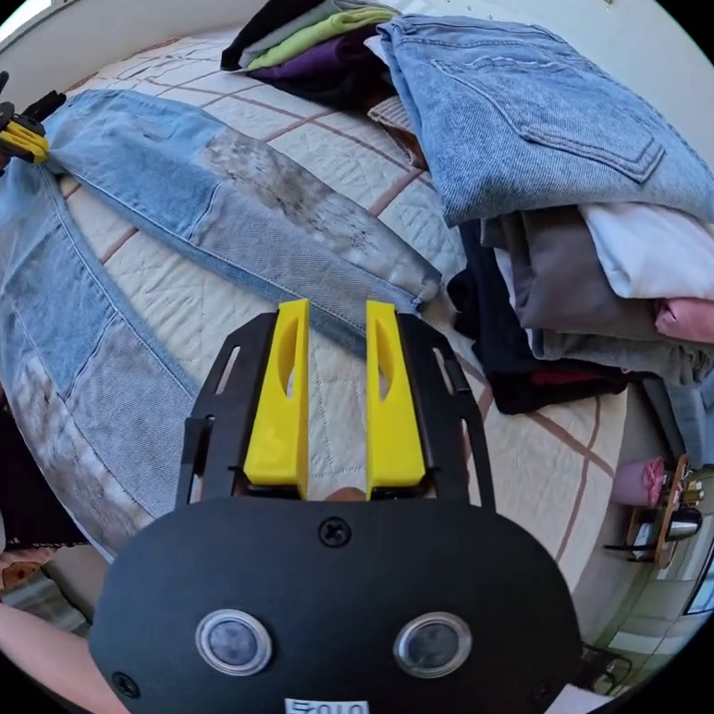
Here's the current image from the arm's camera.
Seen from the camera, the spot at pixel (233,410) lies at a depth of 7 cm.
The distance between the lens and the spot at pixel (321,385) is 18 cm.
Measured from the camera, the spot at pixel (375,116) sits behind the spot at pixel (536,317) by 13 cm.
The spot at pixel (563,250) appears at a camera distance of 11 cm.
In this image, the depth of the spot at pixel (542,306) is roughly 12 cm.
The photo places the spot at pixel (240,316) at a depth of 18 cm.
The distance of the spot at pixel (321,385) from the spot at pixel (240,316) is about 8 cm.
